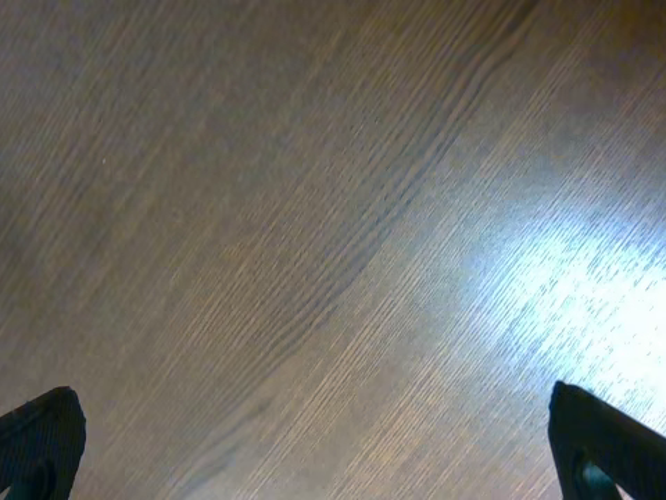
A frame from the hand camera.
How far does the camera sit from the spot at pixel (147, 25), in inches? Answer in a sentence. The camera sees the spot at pixel (147, 25) at a depth of 10.3 in.
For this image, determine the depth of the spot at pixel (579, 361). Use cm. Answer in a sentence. Measured from the camera, the spot at pixel (579, 361) is 30.9 cm away.
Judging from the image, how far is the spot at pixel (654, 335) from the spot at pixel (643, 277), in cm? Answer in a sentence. Taking depth into account, the spot at pixel (654, 335) and the spot at pixel (643, 277) are 4.0 cm apart.
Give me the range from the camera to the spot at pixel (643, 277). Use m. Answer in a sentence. From the viewpoint of this photo, the spot at pixel (643, 277) is 0.307 m away.
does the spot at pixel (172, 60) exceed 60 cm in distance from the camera no
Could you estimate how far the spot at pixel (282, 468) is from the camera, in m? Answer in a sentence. Looking through the camera, the spot at pixel (282, 468) is about 0.298 m away.
